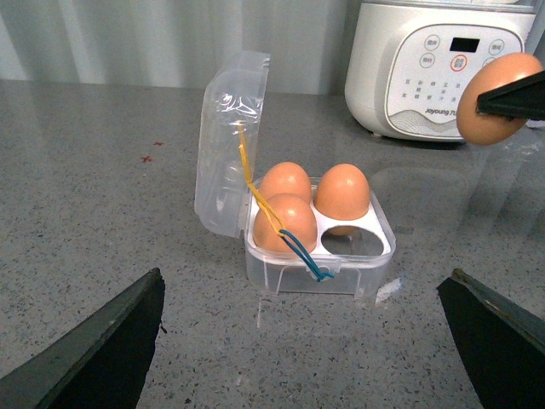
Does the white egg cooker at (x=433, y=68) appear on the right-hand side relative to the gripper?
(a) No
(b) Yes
b
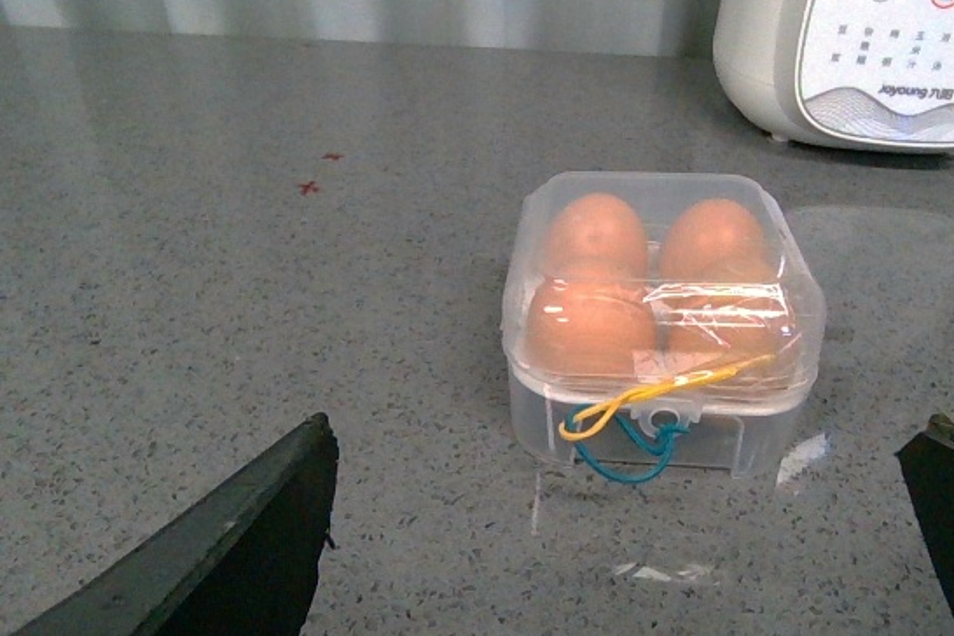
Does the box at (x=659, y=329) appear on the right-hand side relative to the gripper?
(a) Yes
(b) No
a
